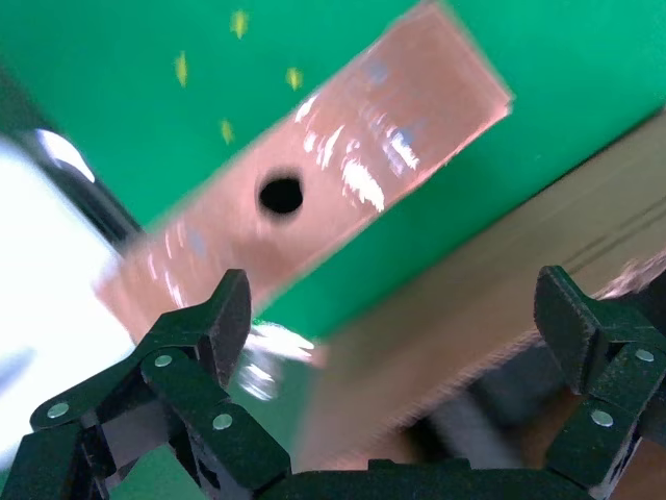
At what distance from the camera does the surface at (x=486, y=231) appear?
Roughly 36.3 cm
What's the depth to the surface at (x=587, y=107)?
Roughly 33.0 cm
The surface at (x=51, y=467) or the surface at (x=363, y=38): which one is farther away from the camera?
The surface at (x=363, y=38)
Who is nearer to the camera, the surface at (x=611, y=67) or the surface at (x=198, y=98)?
The surface at (x=611, y=67)
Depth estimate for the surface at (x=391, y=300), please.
Roughly 38.0 cm
